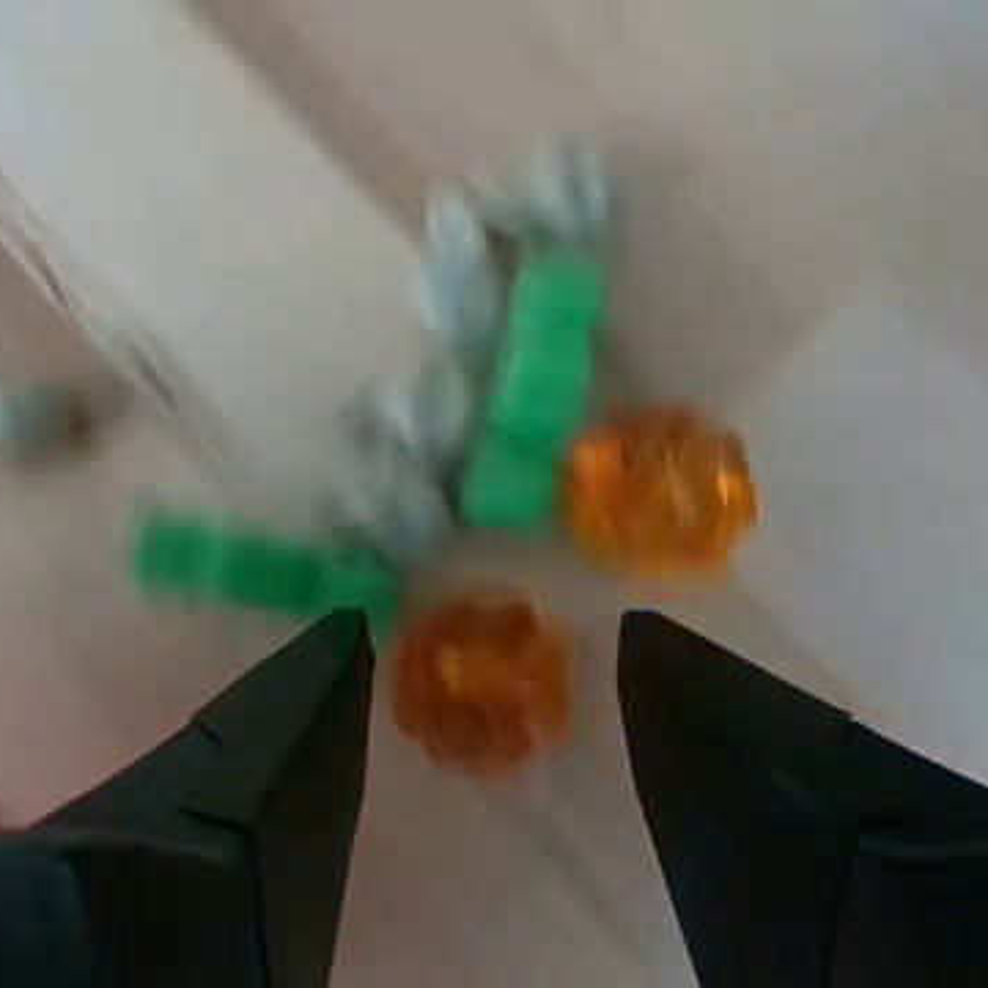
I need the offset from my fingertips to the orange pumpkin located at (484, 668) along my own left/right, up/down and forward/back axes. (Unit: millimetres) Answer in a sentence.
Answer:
Shift 3mm to the left, 3mm down and 3mm forward.
